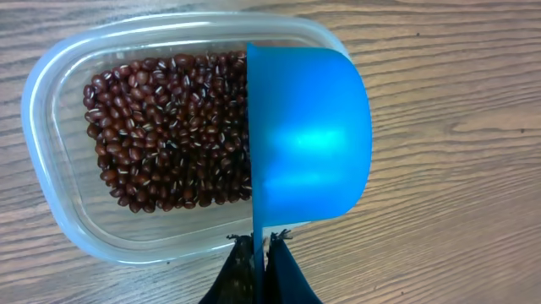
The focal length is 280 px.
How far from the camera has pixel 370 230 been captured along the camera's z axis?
0.28 m

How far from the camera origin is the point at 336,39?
8.08 inches

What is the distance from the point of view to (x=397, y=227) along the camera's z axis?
0.948ft

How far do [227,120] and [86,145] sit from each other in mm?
98

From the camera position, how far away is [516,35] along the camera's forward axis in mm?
283

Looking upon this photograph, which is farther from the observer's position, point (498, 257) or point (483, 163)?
point (498, 257)

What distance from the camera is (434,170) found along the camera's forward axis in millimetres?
288

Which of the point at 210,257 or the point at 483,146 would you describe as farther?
the point at 483,146

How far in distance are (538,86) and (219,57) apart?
0.37 m

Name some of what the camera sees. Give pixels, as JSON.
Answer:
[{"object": "scoop", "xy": [308, 134]}]

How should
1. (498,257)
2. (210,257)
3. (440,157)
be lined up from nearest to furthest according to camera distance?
(210,257)
(440,157)
(498,257)

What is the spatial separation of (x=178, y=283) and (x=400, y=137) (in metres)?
0.24

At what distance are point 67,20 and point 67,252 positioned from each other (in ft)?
0.51

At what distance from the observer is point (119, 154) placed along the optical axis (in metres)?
0.15

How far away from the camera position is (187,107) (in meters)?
0.16

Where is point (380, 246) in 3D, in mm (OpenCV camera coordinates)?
(119, 101, 287)

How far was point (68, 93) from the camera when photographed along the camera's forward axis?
0.561 feet

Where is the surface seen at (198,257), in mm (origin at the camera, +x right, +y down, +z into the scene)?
(-58, 89, 225)
